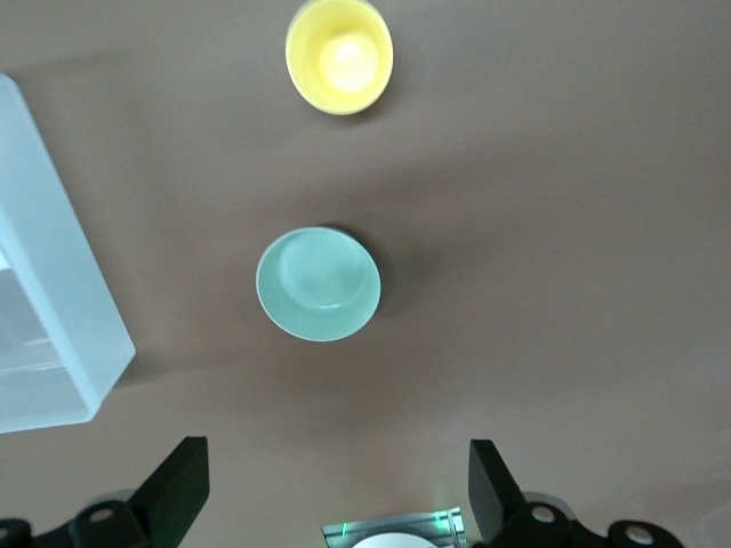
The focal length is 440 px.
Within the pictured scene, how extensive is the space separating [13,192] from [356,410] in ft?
1.327

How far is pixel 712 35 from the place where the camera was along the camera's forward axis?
369 millimetres

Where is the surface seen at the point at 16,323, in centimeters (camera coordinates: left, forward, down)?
(39.1, 48.6, 5.0)

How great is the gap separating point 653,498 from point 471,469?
0.615 meters

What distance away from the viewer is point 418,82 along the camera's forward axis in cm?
38.7

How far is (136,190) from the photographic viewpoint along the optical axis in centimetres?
43.0

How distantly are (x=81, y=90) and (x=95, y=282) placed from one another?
0.185 m

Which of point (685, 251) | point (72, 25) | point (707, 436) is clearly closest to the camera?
point (72, 25)

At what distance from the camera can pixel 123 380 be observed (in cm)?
52.5

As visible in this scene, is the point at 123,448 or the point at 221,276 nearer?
the point at 221,276

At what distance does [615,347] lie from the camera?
19.60 inches

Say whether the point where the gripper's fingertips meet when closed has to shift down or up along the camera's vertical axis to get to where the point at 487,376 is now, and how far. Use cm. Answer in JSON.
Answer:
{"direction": "down", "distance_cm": 5.1}

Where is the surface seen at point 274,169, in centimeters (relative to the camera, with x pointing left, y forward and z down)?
(9.0, 42.2, -10.4)

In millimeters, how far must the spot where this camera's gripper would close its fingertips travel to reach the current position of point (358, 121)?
315

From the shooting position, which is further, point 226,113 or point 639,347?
point 639,347

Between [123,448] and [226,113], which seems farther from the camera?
[123,448]

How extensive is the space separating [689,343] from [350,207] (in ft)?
1.343

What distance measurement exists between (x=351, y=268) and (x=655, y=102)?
0.318 m

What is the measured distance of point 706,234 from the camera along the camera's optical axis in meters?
0.442

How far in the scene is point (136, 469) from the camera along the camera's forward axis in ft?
1.921

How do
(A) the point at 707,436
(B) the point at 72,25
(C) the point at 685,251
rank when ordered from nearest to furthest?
(B) the point at 72,25, (C) the point at 685,251, (A) the point at 707,436

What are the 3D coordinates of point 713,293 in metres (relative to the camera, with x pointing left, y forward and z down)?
(-0.368, 0.469, 0.016)

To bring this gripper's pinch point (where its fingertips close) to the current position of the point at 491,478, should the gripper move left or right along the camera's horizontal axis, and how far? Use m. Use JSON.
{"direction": "right", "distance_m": 0.044}

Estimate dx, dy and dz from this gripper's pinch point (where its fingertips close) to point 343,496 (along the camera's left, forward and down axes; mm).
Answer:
(25, 436, 234)

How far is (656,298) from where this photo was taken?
472mm

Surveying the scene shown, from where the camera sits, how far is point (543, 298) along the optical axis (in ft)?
1.552

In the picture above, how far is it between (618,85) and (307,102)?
0.901 ft
